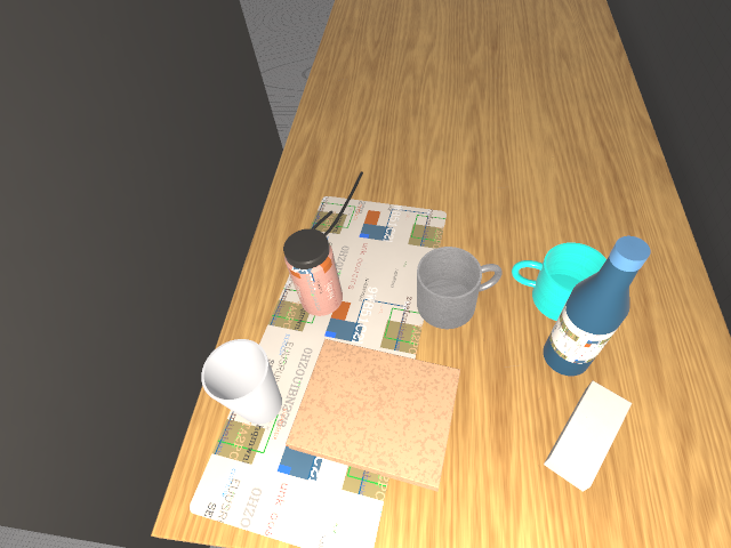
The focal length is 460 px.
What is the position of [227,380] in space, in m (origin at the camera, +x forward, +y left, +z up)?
(0.568, 0.172, -0.133)

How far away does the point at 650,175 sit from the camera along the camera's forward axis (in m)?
0.789

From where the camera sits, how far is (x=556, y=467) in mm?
518

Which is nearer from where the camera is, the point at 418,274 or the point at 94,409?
the point at 418,274

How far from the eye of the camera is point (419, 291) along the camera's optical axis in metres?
0.622

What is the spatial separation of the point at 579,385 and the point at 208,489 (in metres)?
0.484

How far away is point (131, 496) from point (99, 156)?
0.693 metres

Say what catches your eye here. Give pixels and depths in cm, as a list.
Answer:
- mug (563,271): 67.6 cm
- box (377,413): 56.5 cm
- bottle (595,309): 47.9 cm

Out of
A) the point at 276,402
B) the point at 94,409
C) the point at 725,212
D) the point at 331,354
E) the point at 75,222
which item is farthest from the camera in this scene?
the point at 94,409

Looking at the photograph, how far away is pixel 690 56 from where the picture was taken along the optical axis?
78.1 centimetres

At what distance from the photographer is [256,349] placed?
54.3 centimetres

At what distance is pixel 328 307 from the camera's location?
66.2 cm

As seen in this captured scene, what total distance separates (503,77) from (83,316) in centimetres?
96.3

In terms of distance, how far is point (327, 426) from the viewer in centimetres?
56.1

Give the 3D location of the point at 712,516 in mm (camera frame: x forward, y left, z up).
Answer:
(493, -375, -263)

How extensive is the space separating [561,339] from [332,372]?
0.289 metres

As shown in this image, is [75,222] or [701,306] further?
[75,222]

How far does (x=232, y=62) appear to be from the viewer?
4.315ft
